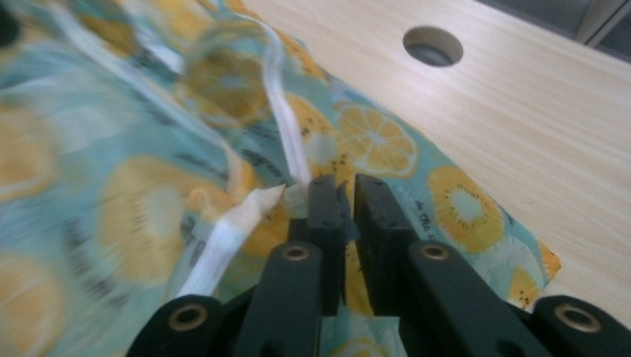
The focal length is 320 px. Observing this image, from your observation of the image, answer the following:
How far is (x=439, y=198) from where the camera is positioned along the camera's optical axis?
0.130 meters

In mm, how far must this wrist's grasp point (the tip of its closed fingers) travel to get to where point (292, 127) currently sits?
37

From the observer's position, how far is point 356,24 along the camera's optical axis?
263 millimetres

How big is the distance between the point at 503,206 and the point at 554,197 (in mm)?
35

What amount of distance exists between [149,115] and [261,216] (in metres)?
0.097

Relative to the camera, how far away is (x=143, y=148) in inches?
6.12

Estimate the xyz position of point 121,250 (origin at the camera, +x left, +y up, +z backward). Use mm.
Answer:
(74, -28, -123)

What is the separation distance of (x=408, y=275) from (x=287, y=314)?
2.7 centimetres

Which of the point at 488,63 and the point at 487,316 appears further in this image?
the point at 488,63

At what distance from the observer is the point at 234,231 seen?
10.1cm

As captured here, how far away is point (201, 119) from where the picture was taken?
0.541 ft

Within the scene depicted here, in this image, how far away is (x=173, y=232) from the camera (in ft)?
0.435

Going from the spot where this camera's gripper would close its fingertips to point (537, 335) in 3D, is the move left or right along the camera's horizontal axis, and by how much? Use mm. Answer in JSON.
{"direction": "right", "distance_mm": 28}

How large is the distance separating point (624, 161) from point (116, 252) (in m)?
0.305

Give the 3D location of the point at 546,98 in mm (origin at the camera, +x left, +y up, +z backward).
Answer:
(-174, 60, -241)

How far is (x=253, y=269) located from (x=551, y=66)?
284 mm

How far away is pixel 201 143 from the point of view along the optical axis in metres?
0.161

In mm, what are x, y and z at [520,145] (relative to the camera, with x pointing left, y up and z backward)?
(-139, 23, -219)

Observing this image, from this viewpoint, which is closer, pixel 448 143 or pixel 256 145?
pixel 256 145

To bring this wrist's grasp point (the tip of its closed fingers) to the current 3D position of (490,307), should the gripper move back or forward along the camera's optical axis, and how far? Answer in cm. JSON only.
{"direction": "back", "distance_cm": 6.2}

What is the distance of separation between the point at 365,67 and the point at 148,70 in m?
0.148

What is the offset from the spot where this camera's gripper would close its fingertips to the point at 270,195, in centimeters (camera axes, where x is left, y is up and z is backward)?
(2.5, 0.0, -0.6)

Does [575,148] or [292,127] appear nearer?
[292,127]

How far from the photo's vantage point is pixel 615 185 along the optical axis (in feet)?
0.690

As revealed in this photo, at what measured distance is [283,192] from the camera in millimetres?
123

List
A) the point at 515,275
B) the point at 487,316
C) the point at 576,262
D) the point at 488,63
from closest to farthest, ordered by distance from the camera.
the point at 487,316 → the point at 515,275 → the point at 576,262 → the point at 488,63

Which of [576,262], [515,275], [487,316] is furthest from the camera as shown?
[576,262]
